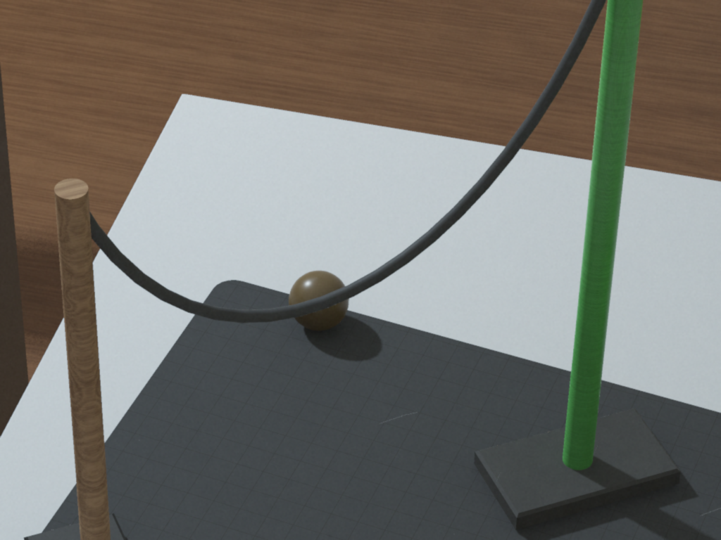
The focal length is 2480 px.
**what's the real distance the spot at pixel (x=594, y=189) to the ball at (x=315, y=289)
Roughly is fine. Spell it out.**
one foot

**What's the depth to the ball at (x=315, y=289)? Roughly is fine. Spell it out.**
six feet

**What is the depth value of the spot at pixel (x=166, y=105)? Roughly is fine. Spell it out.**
ten feet

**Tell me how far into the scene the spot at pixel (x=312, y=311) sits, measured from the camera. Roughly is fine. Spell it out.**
five feet

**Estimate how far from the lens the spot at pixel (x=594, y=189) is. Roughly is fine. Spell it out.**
five feet

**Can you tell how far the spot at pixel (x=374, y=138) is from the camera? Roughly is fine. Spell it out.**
six feet

